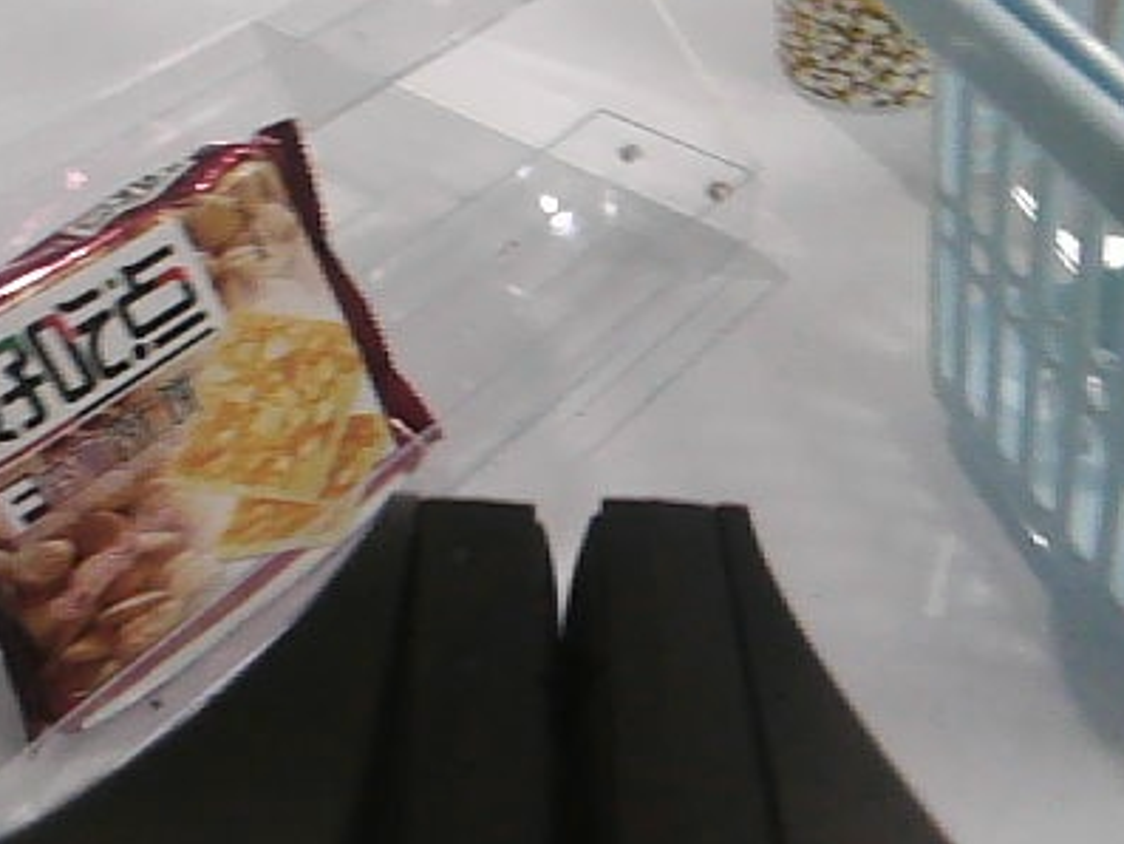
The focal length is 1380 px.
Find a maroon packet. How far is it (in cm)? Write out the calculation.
Position in the image: (128, 431)
Endpoints: (43, 238), (252, 598)
Size in pixels = √((252 - 43)² + (598 - 238)²) = 416 px
True size ≈ 12.1 cm
Depth = focal length · true size / size in pixels = 1380 · 12.1 / 416 = 40.1 cm
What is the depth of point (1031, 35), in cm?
30.4
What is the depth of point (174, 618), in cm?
38.9
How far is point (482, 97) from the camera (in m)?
0.653
